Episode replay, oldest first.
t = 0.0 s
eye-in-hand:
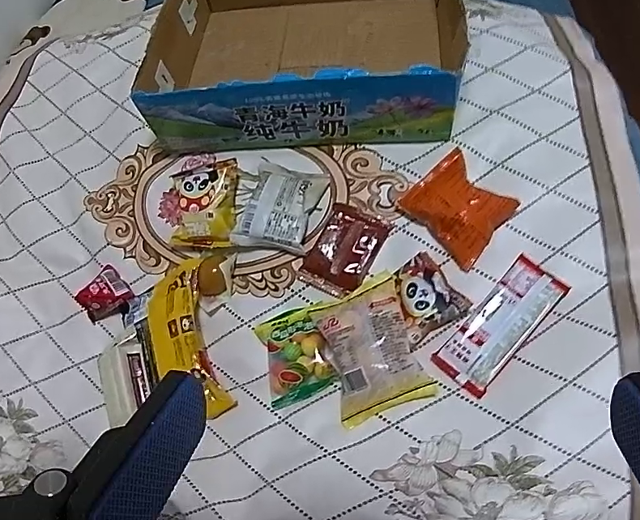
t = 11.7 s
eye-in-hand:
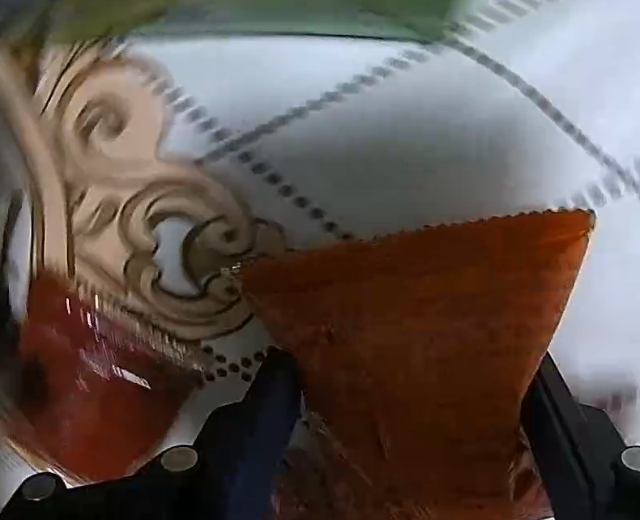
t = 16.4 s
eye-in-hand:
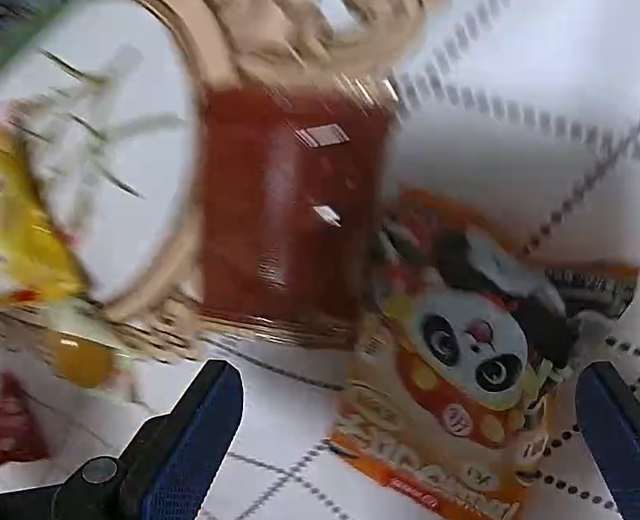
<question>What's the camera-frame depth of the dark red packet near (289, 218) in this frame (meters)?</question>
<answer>The depth is 0.163 m.</answer>
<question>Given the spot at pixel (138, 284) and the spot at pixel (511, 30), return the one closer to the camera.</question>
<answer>Looks like the spot at pixel (511, 30).</answer>
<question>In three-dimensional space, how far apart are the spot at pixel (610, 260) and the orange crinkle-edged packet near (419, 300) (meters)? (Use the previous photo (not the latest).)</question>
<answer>I'd say 0.052 m.</answer>
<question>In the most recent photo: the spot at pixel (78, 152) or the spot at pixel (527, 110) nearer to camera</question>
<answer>The spot at pixel (527, 110) sits closer.</answer>
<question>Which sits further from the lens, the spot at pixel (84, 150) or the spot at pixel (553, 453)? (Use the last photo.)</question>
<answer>It would be the spot at pixel (84, 150).</answer>
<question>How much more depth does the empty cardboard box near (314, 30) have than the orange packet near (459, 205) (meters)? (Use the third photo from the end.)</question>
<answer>Around 0.128 m deeper.</answer>
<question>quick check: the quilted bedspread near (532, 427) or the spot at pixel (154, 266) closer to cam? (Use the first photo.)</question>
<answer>The quilted bedspread near (532, 427), it seems.</answer>
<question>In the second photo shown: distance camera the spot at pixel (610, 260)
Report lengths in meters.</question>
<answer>It's about 0.106 m away.</answer>
